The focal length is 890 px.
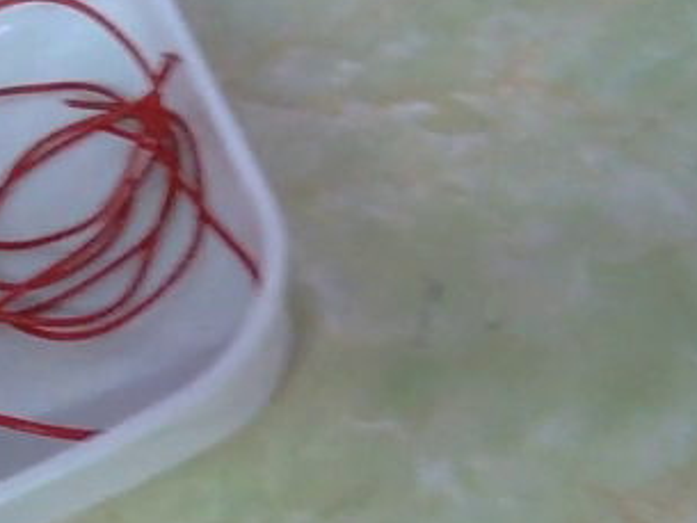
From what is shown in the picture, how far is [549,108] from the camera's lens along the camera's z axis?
334 millimetres

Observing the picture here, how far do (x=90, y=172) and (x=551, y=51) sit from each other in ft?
0.601

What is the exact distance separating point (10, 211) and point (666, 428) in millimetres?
254

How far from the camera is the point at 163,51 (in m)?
0.347

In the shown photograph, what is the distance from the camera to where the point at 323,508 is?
279 mm

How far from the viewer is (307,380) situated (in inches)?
11.82

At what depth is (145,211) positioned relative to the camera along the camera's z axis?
13.40 inches

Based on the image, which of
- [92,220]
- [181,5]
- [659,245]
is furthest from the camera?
[181,5]

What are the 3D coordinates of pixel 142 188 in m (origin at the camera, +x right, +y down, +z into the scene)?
(-0.080, -0.028, 0.345)

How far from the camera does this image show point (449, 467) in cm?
27.8

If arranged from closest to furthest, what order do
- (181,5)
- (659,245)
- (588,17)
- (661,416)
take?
1. (661,416)
2. (659,245)
3. (588,17)
4. (181,5)

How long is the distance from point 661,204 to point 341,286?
11.2 cm

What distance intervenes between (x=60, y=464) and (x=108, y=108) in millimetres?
177

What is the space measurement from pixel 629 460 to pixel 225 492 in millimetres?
128

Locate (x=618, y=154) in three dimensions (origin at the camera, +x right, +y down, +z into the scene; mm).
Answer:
(94, -37, 320)

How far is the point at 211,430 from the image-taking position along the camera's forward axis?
27.1 cm

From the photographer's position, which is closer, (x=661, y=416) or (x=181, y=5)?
(x=661, y=416)

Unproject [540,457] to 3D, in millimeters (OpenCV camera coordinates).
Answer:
(60, 61, 275)

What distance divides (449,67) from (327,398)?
0.455 feet

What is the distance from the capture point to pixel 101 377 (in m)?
0.310

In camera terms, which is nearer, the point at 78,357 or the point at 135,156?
the point at 78,357

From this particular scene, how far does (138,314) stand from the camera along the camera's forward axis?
315 mm
